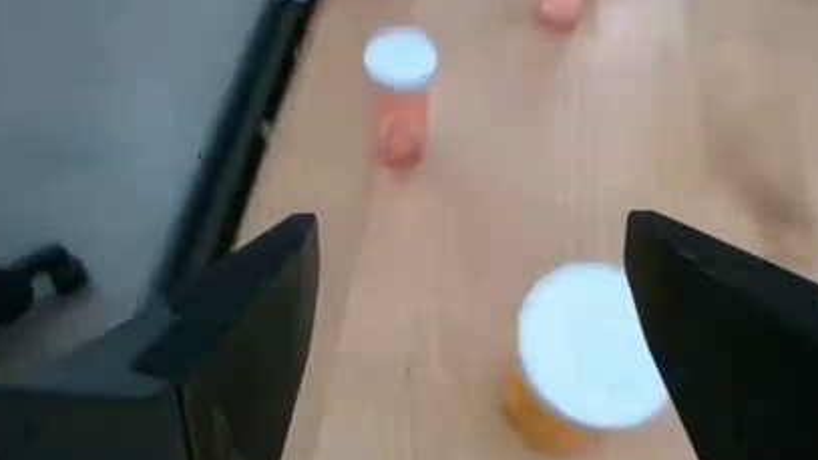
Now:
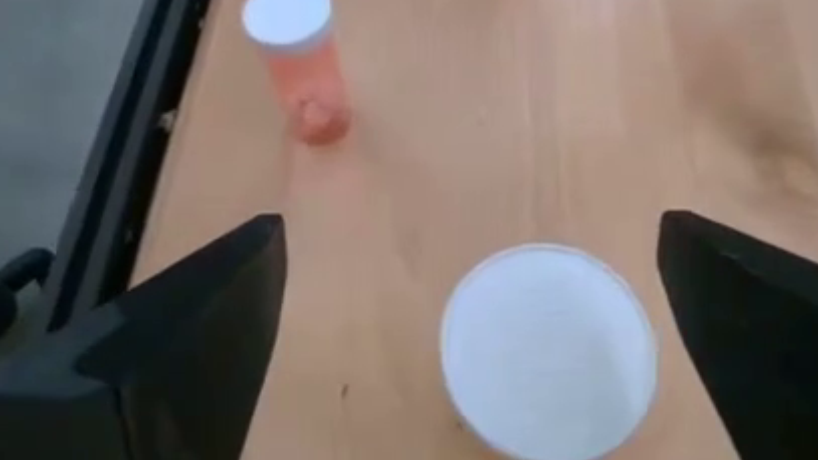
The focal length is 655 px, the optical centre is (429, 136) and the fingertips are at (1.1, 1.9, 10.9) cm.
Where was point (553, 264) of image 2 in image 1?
[602, 280]
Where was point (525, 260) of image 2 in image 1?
[580, 276]
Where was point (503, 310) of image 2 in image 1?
[571, 311]
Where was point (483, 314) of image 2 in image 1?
[556, 313]
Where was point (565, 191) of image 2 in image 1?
[601, 224]
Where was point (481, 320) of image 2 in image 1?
[555, 317]
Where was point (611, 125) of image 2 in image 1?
[643, 178]
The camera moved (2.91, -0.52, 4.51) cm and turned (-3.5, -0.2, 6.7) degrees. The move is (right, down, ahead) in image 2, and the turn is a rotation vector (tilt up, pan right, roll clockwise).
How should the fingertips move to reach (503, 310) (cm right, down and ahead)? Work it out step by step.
Same point in image 1: (571, 311)
Lens distortion: small
With the camera's turn undone = (571, 311) rotated by (3.5, 0.2, -6.7) degrees = (588, 251)
Parallax in x = 588 - 503 = 85 px
Pixels from centre = 588 - 429 = 159 px
Depth = (focal length · move right - pixels from centre · move ahead) / parallax = (655 · 2.91 - 159 · 4.51) / 85 = (1906.05 - 717.09) / 85 = 1188.96 / 85 = 14.0 cm
Right of the camera = (x - centre x) · depth / focal length = (503 - 429) · 14.0 / 655 = 1.6 cm
Down from the camera = (y - centre y) · depth / focal length = (310 - 136) · 14.0 / 655 = 3.7 cm
From the fingertips = (right, down, depth) - fingertips = (1.6, 3.7, 14.0) - (1.1, 1.9, 10.9) = (0.5, 1.8, 3.1) cm
Would closing now pinch that exact spot? no
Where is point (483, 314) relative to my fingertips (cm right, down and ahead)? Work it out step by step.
Same point in image 1: (556, 313)
Lens distortion: small
With the camera's turn undone = (556, 313) rotated by (3.5, 0.2, -6.7) degrees = (574, 255)
Parallax in x = 574 - 483 = 91 px
Pixels from centre = 574 - 429 = 145 px
Depth = (focal length · move right - pixels from centre · move ahead) / parallax = (655 · 2.91 - 145 · 4.51) / 91 = (1906.05 - 653.95) / 91 = 1252.1 / 91 = 13.8 cm
Right of the camera = (x - centre x) · depth / focal length = (483 - 429) · 13.8 / 655 = 1.1 cm
Down from the camera = (y - centre y) · depth / focal length = (314 - 136) · 13.8 / 655 = 3.8 cm
From the fingertips = (right, down, depth) - fingertips = (1.1, 3.8, 13.8) - (1.1, 1.9, 10.9) = (0.0, 1.9, 2.9) cm
Would closing now pinch that exact spot? no
